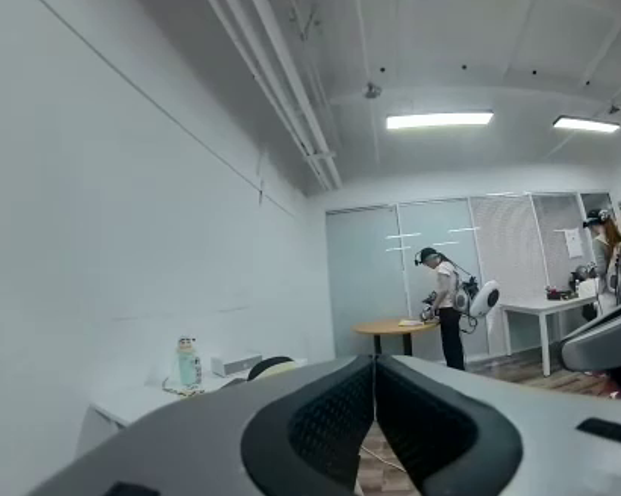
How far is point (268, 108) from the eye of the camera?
256.9 centimetres

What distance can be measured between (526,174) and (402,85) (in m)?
2.500

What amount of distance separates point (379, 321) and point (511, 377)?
5.658ft

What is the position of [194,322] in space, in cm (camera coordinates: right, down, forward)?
(-69.3, 43.1, 131.0)

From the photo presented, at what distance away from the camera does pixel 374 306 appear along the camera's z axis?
300.8cm

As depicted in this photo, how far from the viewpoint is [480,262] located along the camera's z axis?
8.603 feet

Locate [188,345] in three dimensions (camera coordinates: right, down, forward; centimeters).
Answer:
(-58.6, 44.6, 101.8)

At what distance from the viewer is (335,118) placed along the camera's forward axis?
3.092 m

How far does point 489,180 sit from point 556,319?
246.3 cm

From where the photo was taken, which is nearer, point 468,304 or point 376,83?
point 468,304

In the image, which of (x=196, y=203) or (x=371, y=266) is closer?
(x=196, y=203)

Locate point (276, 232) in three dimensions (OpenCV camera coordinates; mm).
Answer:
(-366, -170, 2503)

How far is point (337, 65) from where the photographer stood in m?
2.396

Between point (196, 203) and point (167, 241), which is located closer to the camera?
point (167, 241)

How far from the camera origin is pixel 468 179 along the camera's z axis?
2.862 m

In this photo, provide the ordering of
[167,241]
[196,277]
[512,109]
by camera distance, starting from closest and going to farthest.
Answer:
1. [167,241]
2. [196,277]
3. [512,109]

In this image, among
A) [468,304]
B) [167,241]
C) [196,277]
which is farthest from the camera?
[468,304]

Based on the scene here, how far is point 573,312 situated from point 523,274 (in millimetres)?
1142

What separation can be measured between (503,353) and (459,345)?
1.236 m

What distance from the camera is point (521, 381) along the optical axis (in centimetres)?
148.2

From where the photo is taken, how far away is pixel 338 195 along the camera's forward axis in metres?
3.462

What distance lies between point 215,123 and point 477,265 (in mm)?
3445

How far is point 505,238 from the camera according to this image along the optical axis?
8.368 ft
